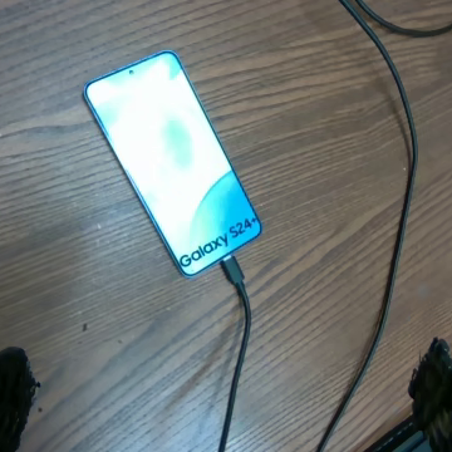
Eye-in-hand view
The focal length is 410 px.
- Work out whether, in its camera frame, the gripper shifts up or down to point straight at the phone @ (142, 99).
- Up, in the image.
- how far do I still have to push forward to be even with the phone
Measure in cm.
- That'd be 23.3cm.
- left or right of the gripper, the phone?
- Left.
